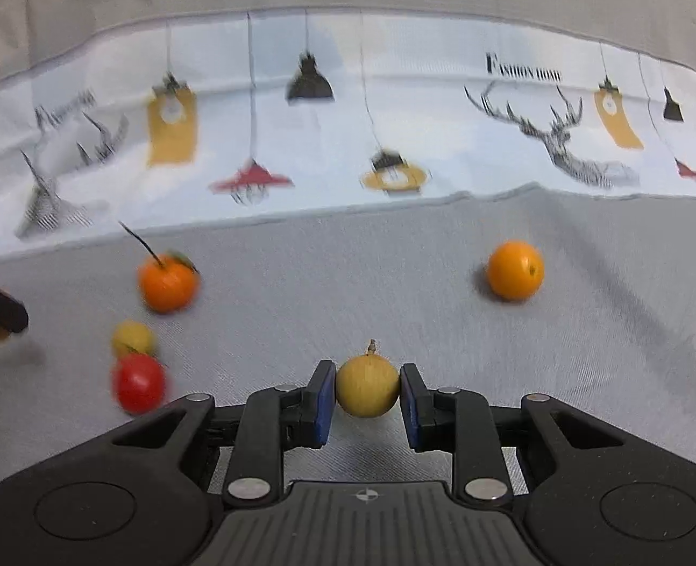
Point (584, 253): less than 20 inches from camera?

yes

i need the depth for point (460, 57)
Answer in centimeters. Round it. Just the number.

45

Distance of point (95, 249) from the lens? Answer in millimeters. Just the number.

300

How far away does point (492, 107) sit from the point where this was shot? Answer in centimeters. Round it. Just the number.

47

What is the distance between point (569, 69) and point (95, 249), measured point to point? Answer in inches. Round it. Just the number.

25

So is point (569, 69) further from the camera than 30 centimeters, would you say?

yes

